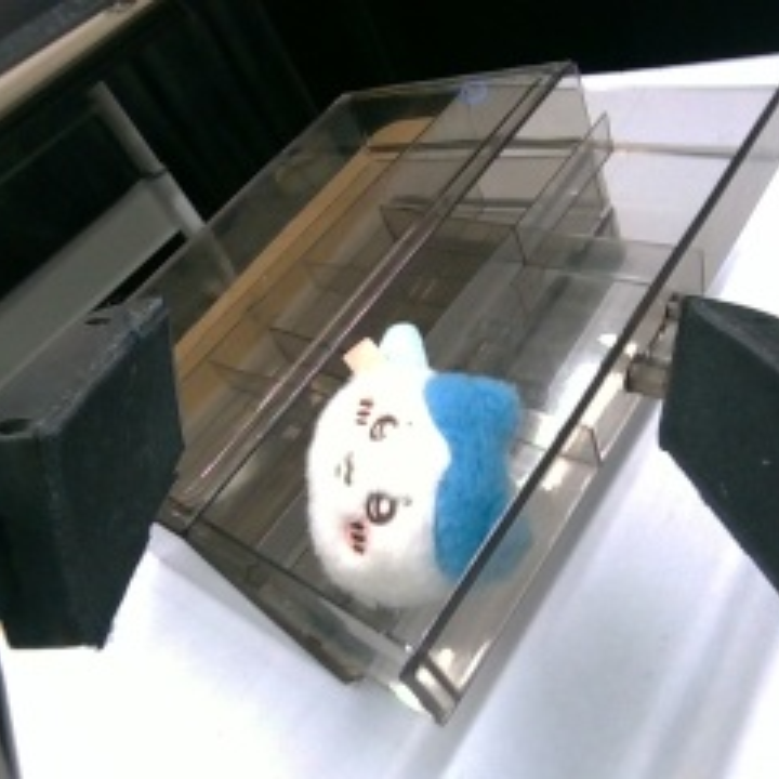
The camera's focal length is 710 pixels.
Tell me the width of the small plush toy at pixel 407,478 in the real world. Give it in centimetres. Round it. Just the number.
5
